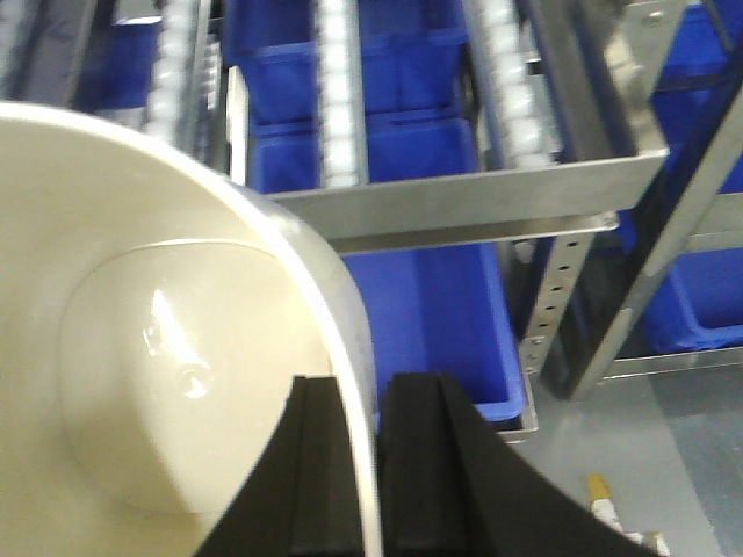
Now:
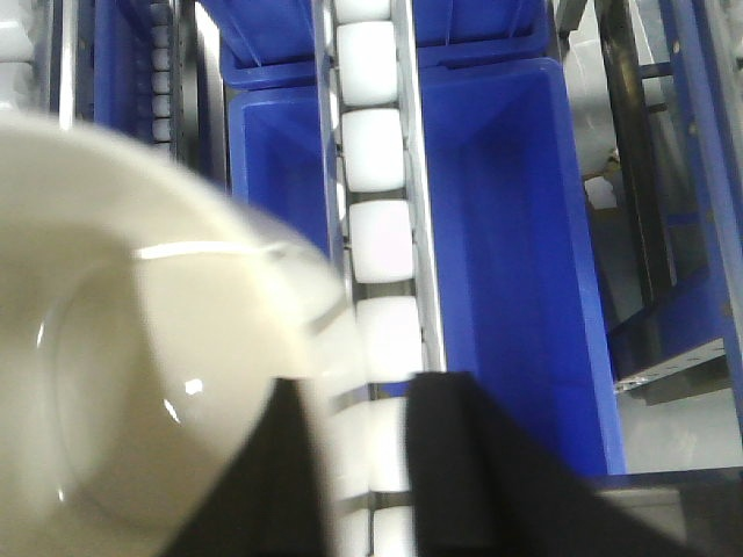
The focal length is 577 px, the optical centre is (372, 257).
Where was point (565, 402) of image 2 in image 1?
[493, 404]
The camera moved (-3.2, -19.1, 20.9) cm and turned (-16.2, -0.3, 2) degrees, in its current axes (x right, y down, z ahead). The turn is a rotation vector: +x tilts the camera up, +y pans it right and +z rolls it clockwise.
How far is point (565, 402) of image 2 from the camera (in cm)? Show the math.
Match in image 1: (493, 404)
Lens distortion: small
Corrected for the turn = (493, 404) rotated by (16.2, 0.3, -2) degrees = (495, 234)
Disparity in y = 234 - 402 = -168 px
Pixels from centre = 234 - 257 = -23 px
Depth = (focal length * move down - pixels from centre * move ahead) / disparity = (577 * (-19.1) - (-23) * 20.9) / (-168) = (-11020.7 - (-480.7)) / (-168) = -10540 / (-168) = 62.7 cm
